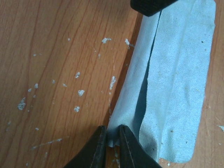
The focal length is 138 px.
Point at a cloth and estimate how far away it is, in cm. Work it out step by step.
Pixel: (178, 70)
Edge pixels: (128, 69), (205, 85)
Size in the image = sqrt((205 - 128)**2 + (85 - 69)**2) = 79 px
Actual size ~ 6.2 cm
Distance from the camera = focal length * actual size / size in the image = 138 * 6.2 / 79 = 10.8 cm
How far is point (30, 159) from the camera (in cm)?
9.4
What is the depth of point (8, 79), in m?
0.10
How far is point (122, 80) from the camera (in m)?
0.10
